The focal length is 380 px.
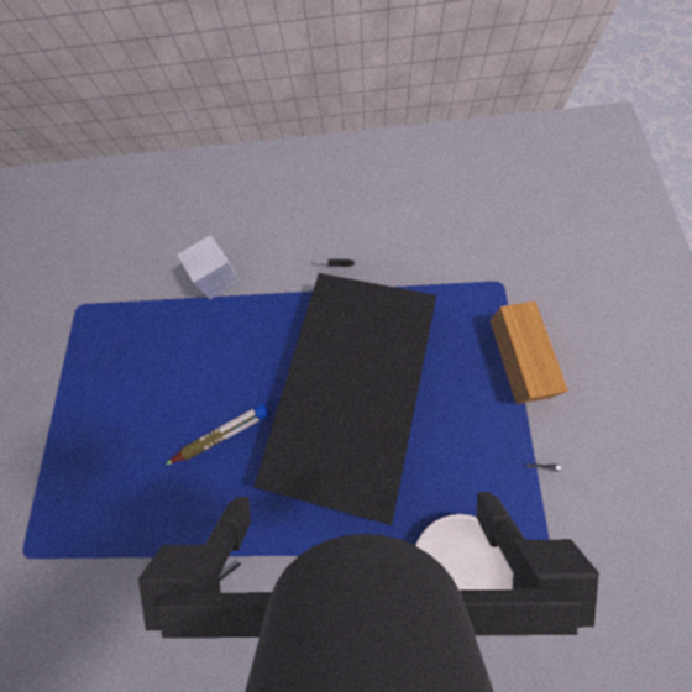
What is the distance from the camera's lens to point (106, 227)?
48.9 centimetres

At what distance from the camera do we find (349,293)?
0.395 m

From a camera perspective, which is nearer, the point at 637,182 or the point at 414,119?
the point at 637,182

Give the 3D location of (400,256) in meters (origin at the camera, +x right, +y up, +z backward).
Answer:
(0.065, 0.106, -0.445)

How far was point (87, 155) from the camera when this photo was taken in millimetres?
705

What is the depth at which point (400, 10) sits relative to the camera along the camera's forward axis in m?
0.511

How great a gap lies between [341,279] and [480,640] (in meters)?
0.354

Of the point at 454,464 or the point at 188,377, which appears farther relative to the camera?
the point at 188,377

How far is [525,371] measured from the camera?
0.354 meters

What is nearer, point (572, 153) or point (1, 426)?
point (1, 426)

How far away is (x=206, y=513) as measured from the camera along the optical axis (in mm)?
370

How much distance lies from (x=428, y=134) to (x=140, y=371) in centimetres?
46.7

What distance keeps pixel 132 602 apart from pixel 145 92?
69.9 cm

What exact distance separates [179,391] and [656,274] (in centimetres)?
54.0

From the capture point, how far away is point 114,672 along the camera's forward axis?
0.335 m

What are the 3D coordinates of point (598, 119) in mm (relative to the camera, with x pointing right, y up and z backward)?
(327, 294, -487)

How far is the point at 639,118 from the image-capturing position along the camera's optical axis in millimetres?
1551
